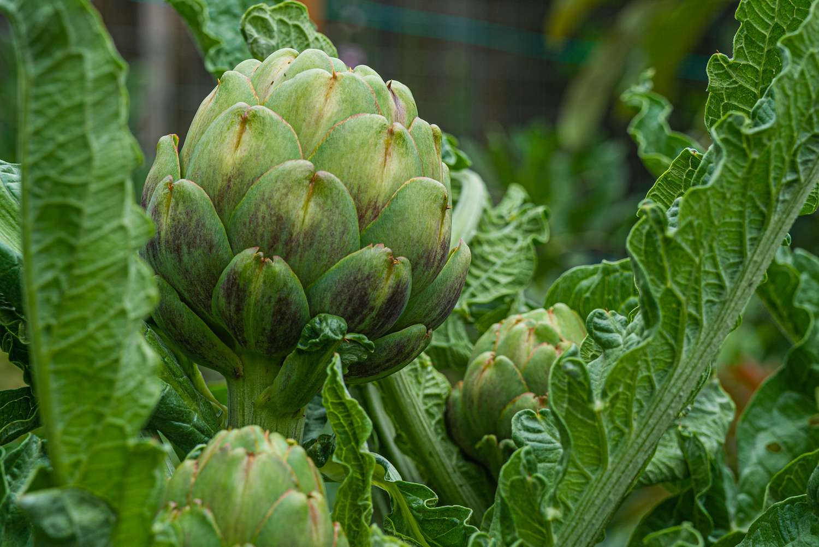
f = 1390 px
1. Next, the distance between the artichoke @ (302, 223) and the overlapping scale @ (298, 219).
2mm
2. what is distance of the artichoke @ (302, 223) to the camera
433mm
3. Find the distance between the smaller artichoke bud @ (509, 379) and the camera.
537mm
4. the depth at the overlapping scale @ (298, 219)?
433mm
